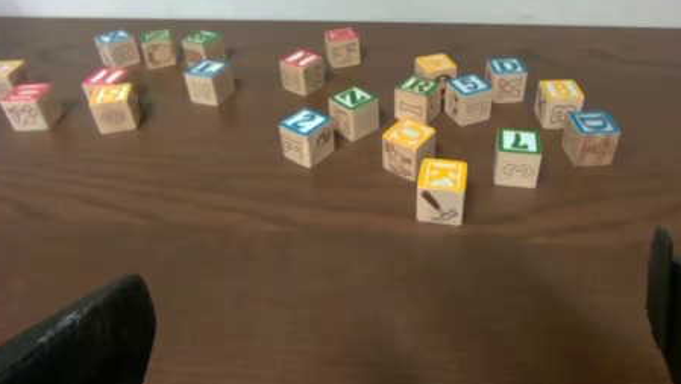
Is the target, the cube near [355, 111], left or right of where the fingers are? left
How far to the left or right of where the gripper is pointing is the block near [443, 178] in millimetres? 33 millimetres right
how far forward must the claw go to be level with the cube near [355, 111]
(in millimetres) about 286 millimetres
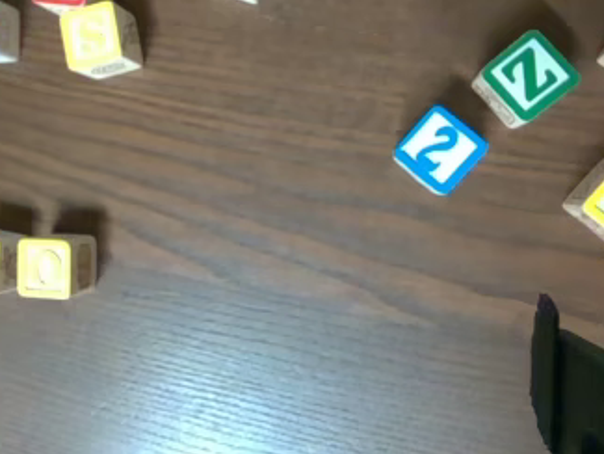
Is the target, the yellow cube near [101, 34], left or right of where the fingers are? left
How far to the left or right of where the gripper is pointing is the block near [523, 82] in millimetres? 122 millimetres right
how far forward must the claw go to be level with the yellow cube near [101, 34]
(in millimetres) about 234 millimetres
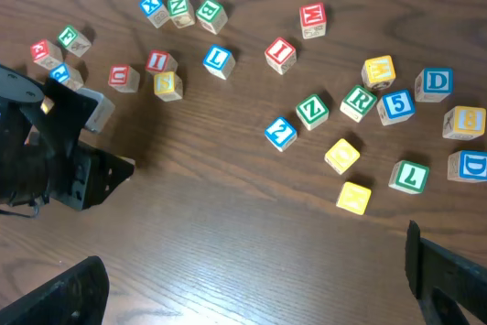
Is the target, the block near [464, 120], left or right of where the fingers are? right
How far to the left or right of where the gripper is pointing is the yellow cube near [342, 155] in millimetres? 111 millimetres right
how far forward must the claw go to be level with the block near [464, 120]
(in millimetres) about 248 millimetres
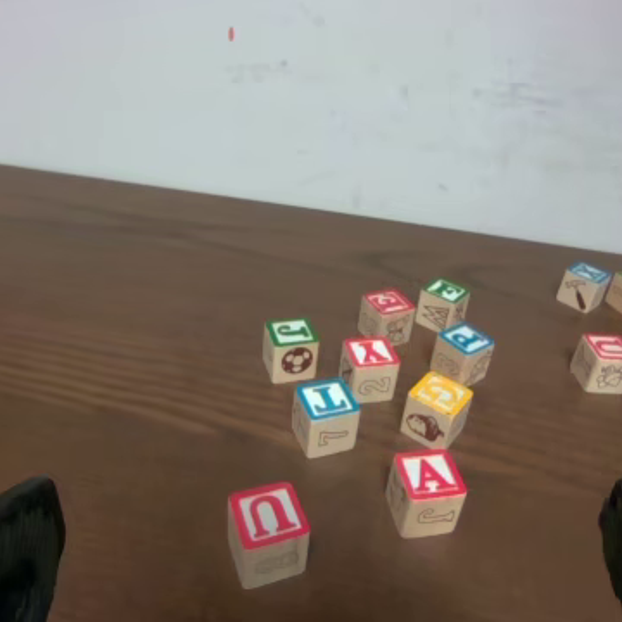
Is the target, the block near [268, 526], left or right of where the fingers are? left
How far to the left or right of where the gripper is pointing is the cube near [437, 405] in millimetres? 63 millimetres right
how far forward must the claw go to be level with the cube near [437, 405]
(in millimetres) about 195 millimetres
